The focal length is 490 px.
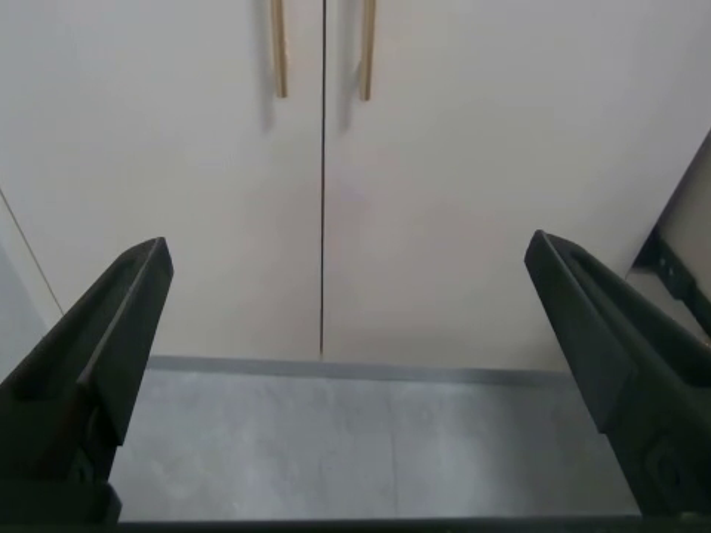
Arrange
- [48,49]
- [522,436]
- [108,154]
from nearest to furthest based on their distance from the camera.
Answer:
[48,49] → [108,154] → [522,436]

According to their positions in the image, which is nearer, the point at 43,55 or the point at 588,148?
the point at 43,55

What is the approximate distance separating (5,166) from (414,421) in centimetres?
67.2

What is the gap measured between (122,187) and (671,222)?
621mm

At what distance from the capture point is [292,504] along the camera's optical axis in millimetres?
682

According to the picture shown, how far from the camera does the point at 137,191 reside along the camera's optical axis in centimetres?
52.8

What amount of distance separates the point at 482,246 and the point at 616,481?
0.447 m

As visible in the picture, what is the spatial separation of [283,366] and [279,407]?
7.2 cm

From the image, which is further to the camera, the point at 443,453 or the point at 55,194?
the point at 443,453

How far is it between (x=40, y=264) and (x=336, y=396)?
494 mm

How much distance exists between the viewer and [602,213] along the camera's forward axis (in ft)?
1.830

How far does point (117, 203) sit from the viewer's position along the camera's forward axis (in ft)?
1.764

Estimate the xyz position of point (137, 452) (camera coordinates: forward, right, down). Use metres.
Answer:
(0.716, -0.343, 0.291)

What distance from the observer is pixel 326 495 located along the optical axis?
69.6 centimetres

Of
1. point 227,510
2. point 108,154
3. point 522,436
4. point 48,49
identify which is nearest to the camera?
point 48,49

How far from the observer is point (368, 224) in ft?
1.852

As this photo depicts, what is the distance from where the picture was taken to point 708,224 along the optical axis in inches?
20.14

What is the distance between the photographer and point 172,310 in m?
0.658

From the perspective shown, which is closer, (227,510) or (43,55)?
(43,55)

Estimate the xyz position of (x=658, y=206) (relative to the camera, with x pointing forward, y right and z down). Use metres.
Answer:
(0.552, 0.331, -0.066)

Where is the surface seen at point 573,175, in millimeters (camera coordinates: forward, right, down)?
(526, 228, -96)

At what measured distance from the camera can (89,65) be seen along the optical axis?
1.425 feet

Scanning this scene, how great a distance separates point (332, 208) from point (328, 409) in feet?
1.287
